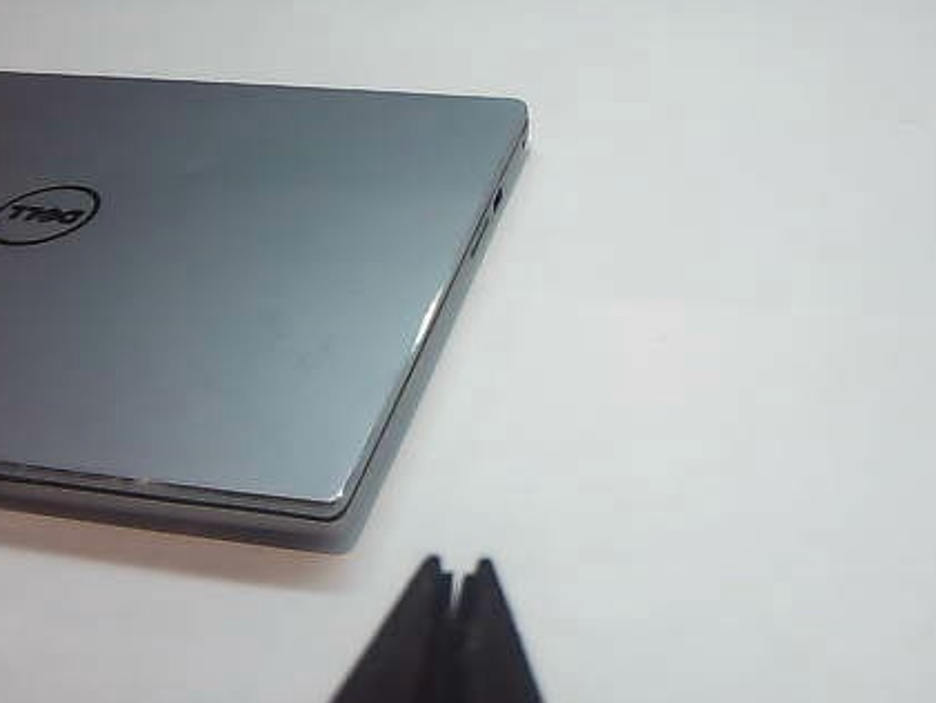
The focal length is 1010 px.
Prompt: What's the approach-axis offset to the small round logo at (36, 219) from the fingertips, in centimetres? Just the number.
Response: 25.2

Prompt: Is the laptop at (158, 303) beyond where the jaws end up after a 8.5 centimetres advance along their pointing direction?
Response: Yes

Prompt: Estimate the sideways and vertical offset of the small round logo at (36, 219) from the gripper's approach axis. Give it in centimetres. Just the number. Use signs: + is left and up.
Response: [18.8, -11.9]

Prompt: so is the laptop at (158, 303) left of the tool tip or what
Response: Yes

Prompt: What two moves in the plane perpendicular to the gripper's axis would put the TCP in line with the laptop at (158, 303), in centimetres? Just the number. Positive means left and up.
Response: [12.5, -11.8]

